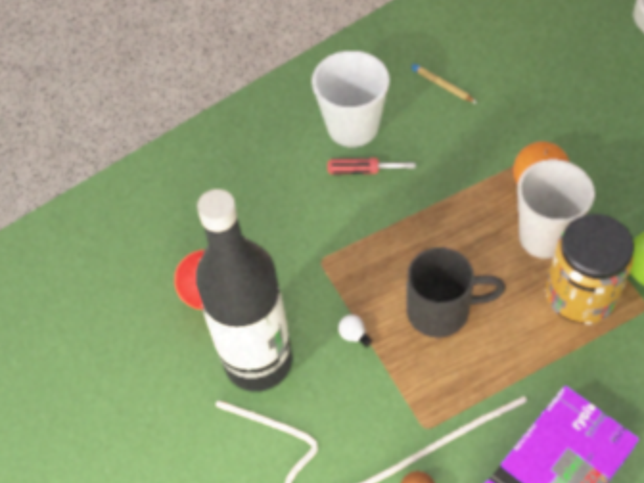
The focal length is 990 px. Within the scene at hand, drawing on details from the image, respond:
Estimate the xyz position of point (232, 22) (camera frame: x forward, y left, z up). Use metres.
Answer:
(2.549, 0.225, 0.556)

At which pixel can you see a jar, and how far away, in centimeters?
(589,267), 99.3 centimeters

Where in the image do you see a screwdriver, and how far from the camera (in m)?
[361, 165], 1.194 m

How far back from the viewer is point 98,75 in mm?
2477

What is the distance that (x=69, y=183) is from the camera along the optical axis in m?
2.308

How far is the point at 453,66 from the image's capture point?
4.243 feet

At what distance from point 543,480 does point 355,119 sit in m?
0.471

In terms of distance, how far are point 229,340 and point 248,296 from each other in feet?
0.265

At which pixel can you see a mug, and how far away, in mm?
(443,284), 1114 mm

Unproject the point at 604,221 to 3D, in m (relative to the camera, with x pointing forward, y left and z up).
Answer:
(1.021, -0.296, 0.021)

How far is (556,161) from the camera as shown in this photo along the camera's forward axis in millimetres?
1085

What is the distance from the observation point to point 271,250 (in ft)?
3.803

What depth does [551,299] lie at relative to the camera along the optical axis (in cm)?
108.2

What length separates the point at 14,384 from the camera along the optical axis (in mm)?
1088

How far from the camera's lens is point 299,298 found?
1123mm
